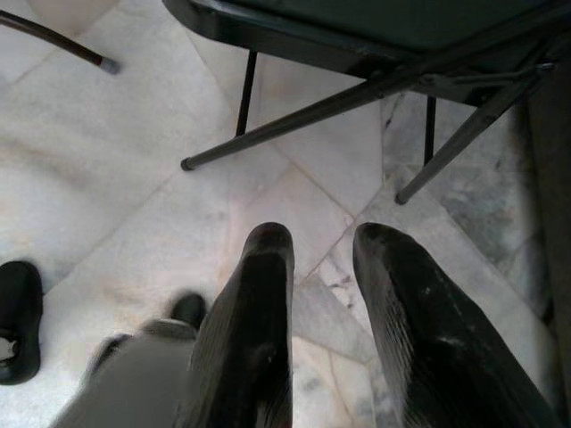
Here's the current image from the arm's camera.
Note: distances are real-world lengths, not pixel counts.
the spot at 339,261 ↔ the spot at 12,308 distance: 21.5 inches
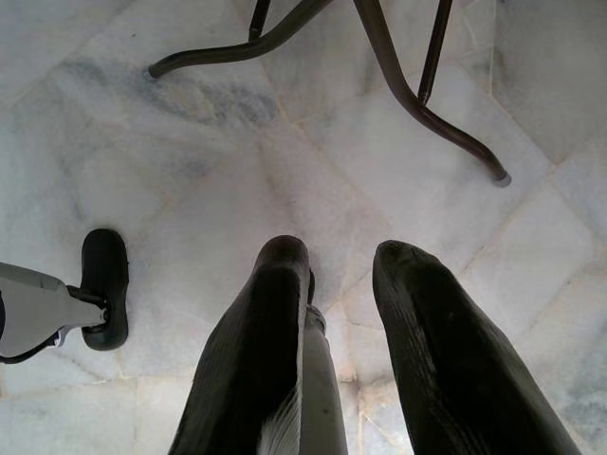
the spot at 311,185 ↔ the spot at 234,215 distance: 5.5 inches
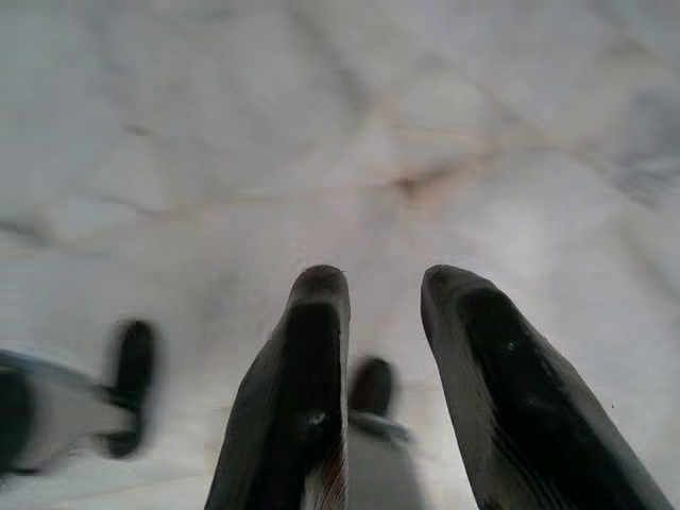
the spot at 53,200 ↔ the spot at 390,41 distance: 25.6 inches
